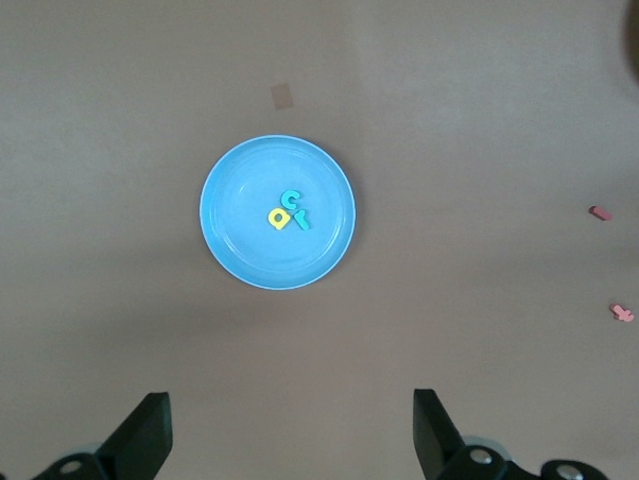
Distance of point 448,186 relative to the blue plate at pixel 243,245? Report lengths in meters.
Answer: ~0.282 meters
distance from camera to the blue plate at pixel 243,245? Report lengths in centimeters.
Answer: ~55.0 centimeters
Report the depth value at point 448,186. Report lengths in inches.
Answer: ~21.3 inches
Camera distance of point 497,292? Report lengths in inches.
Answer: ~22.4 inches
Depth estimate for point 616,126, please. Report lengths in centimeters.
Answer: ~52.7 centimeters
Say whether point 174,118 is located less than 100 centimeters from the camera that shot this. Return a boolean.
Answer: true
